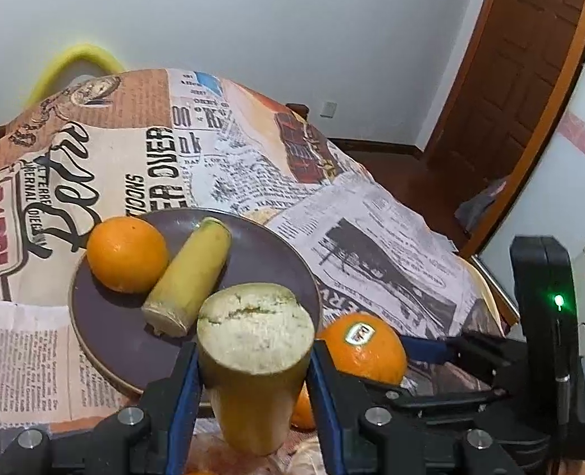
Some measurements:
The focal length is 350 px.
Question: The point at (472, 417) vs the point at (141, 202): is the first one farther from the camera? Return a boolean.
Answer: False

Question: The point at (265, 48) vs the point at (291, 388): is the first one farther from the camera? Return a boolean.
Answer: True

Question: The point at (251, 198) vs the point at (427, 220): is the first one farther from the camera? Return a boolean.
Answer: False

